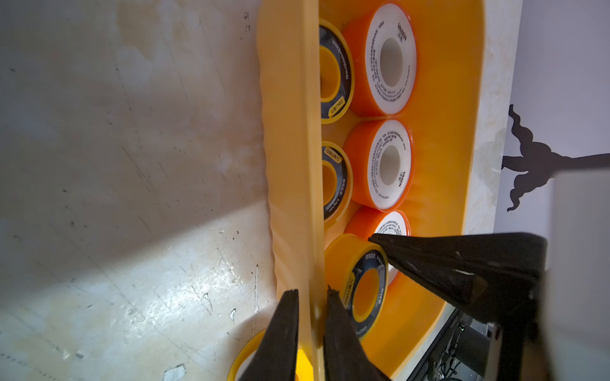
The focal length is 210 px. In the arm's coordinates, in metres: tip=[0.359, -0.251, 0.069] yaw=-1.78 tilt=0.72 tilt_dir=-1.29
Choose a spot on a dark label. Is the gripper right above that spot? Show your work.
Dark label: pixel (380, 295)
Spot straight below the gripper: (306, 304)
Gap right in the picture ≈ 0.061 m
Gap up in the picture ≈ -0.024 m (as if seen from straight overhead; perspective puts the point's pixel above the landing spot)
Picture right, in the arm's axes = (cos(yaw), sin(yaw)) = (cos(-1.78), sin(-1.78)) = (-0.208, -0.978)
Picture up, in the arm's axes = (-sin(yaw), cos(yaw)) = (0.978, -0.208)
Move = gap right * picture right + gap up * picture up = 0.061 * (-0.208, -0.978) + (-0.024) * (0.978, -0.208) = (-0.036, -0.055) m
New position = tip + move = (0.359, -0.251) + (-0.036, -0.055) = (0.323, -0.306) m
Distance to move = sqrt((-0.036)^2 + (-0.055)^2) = 0.066 m
Lined up (within 0.02 m)? 0.066 >= 0.02, so no
